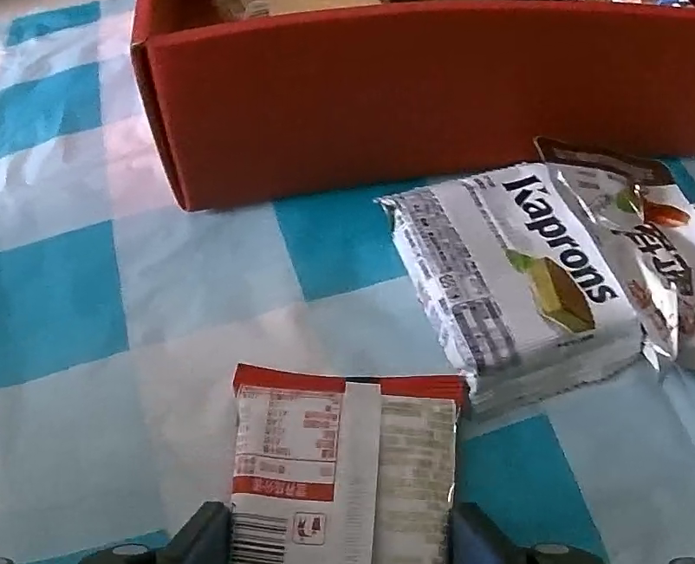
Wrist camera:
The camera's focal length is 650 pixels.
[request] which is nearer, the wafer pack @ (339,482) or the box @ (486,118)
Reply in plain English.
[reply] The closer one is the wafer pack.
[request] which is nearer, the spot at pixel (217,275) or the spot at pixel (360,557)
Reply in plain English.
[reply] The closer one is the spot at pixel (360,557).
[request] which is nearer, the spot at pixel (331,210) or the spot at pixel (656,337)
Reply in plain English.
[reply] The closer one is the spot at pixel (656,337).
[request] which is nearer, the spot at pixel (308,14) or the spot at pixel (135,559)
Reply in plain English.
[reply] The closer one is the spot at pixel (135,559).
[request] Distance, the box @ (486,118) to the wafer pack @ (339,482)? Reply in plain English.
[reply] The distance is about 0.127 meters.
